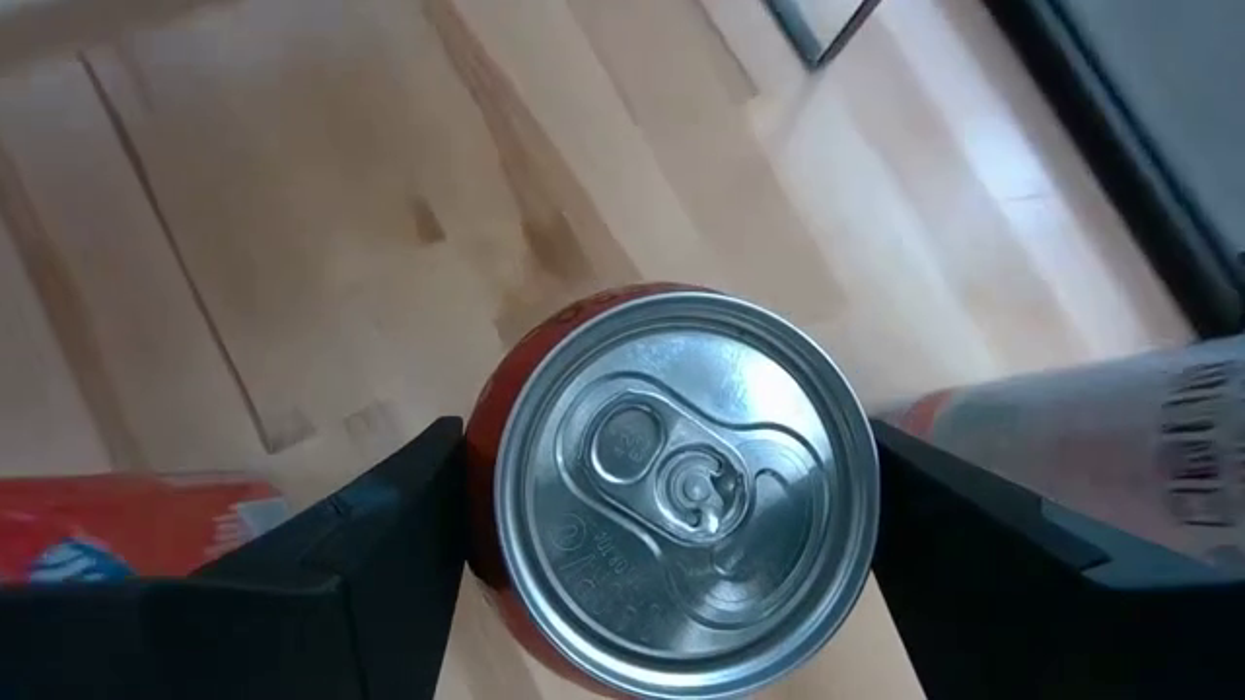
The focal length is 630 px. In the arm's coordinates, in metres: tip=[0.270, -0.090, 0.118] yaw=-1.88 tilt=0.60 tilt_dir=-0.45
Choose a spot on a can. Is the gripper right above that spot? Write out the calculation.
Can: pixel (672, 454)
Where the gripper would land: (678, 450)
Offset right in the picture: about -0.005 m
Offset up in the picture: about -0.002 m
Picture right, in the arm's axes = (cos(yaw), sin(yaw)) = (cos(-1.88), sin(-1.88)) = (-0.304, -0.953)
Picture up, in the arm's axes = (-sin(yaw), cos(yaw)) = (0.953, -0.304)
Move = offset right * picture right + offset up * picture up = -0.005 * (-0.304, -0.953) + (-0.002) * (0.953, -0.304) = (0.000, 0.005) m
New position = tip + move = (0.270, -0.090) + (0.000, 0.005) = (0.270, -0.085) m
Distance to move = sqrt(0.000^2 + 0.005^2) = 0.005 m
Lined up (within 0.02 m)? 0.005 < 0.02, so yes
